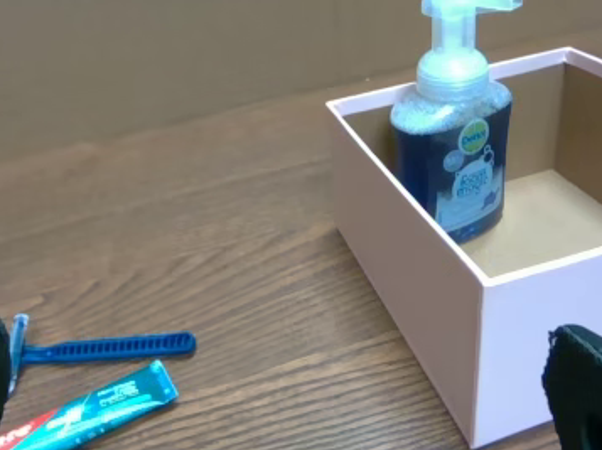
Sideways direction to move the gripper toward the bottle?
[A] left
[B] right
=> B
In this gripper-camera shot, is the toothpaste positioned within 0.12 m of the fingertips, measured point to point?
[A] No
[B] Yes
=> A
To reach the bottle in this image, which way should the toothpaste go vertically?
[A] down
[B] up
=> B
